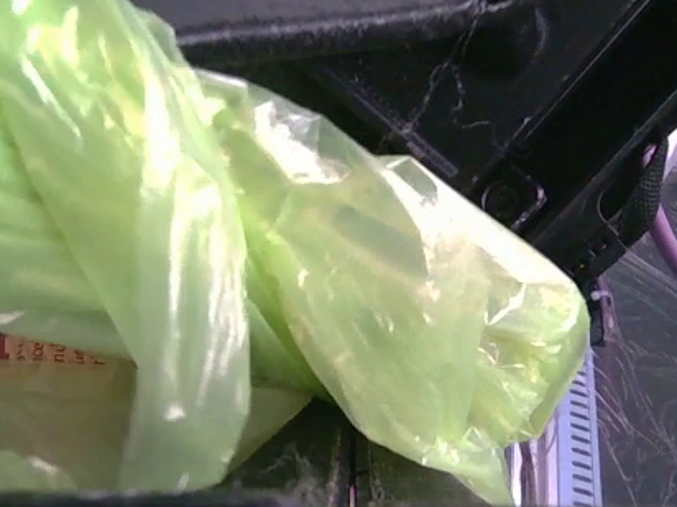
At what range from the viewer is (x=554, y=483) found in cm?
48.1

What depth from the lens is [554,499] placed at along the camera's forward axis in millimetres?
473

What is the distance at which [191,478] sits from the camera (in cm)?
8.2

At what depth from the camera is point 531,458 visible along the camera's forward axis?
1.602 feet

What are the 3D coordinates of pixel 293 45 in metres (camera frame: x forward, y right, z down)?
(0.100, -0.007, -0.031)

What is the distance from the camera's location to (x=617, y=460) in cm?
51.5

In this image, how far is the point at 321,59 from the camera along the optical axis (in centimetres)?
11.1

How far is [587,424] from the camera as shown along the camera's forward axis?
0.53 m

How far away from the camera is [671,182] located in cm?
78.6

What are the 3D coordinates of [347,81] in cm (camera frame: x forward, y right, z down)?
(11.6, 0.2, -3.0)

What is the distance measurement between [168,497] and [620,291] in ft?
2.23

